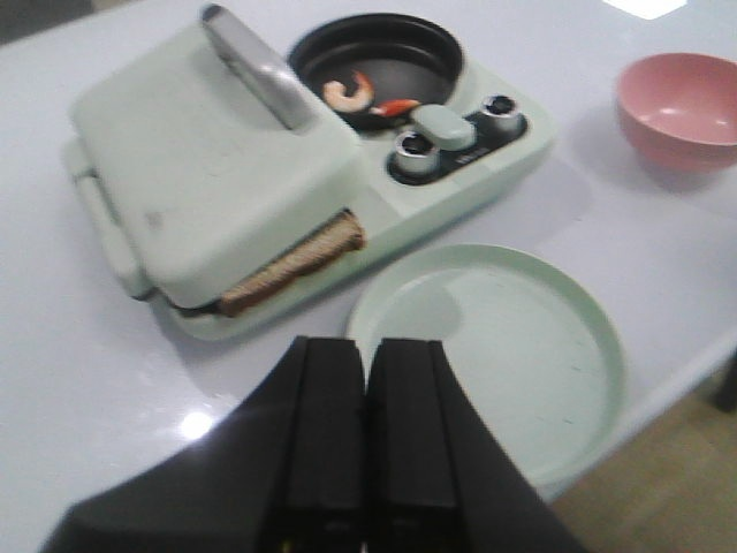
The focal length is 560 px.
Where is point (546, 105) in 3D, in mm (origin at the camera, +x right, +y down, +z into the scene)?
(184, -151, 589)

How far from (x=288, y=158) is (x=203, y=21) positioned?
0.141m

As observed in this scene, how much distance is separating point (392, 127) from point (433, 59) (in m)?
0.117

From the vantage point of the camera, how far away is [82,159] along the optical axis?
17.75 inches

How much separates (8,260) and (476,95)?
1.450 ft

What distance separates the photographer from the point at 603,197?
50.0 centimetres

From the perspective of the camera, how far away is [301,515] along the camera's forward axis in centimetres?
7.1

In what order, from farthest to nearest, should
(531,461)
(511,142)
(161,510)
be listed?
(511,142) > (531,461) > (161,510)

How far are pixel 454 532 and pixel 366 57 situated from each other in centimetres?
55.3

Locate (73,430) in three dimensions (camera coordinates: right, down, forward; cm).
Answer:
(-20.6, 12.5, 39.6)

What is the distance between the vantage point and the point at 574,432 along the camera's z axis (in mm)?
360

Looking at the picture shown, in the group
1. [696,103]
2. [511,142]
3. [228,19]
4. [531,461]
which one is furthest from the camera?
[696,103]

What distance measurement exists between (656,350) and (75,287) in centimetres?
45.9

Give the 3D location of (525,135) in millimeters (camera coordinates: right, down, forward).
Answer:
(129, -95, 468)

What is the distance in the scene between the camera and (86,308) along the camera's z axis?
1.523 ft

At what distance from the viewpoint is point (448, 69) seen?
21.07 inches

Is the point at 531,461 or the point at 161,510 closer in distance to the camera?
the point at 161,510

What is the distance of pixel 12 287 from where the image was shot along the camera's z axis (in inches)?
19.10

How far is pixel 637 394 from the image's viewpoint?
1.248 ft

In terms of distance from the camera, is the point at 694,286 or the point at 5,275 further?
the point at 5,275

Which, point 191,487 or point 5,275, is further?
point 5,275

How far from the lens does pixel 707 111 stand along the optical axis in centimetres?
53.0

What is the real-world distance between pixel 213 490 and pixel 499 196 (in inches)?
18.46
